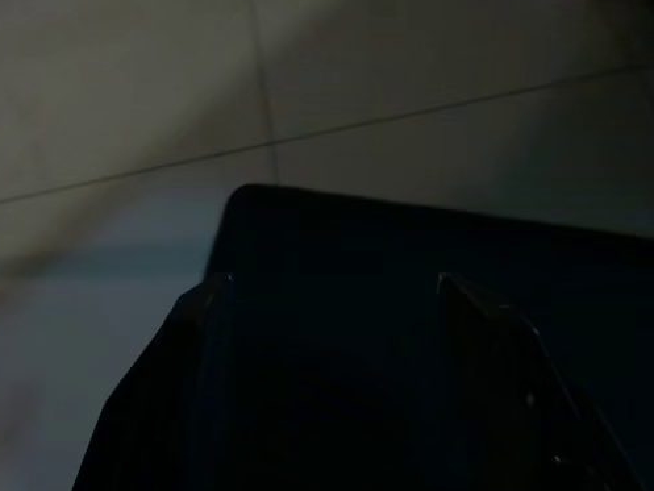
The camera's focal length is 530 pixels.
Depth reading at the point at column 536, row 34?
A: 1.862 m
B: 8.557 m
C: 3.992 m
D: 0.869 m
D: 0.869 m
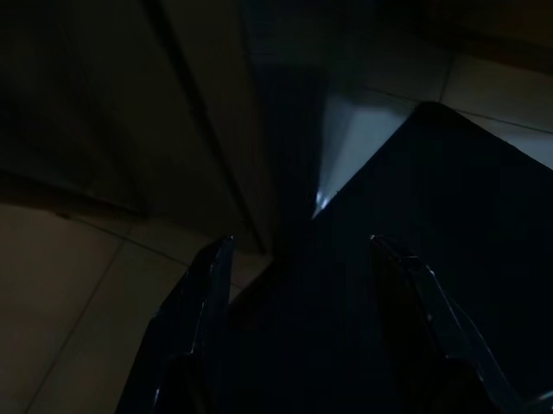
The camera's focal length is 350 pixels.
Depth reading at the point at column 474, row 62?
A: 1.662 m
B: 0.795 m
B: 0.795 m
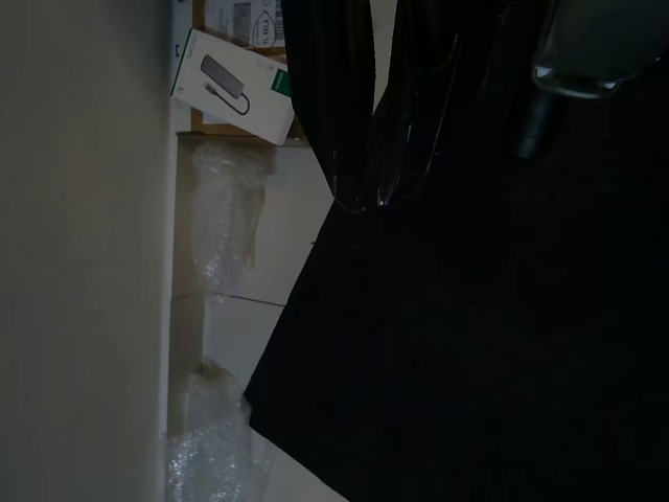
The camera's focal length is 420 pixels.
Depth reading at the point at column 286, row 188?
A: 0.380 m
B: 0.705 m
B: 0.705 m
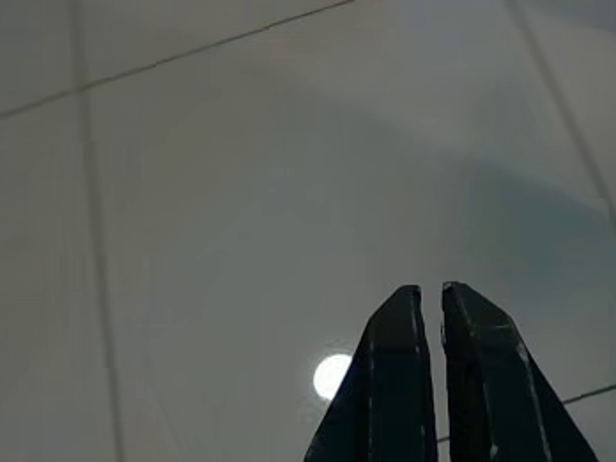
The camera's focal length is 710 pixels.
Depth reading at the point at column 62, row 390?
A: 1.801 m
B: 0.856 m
B: 0.856 m
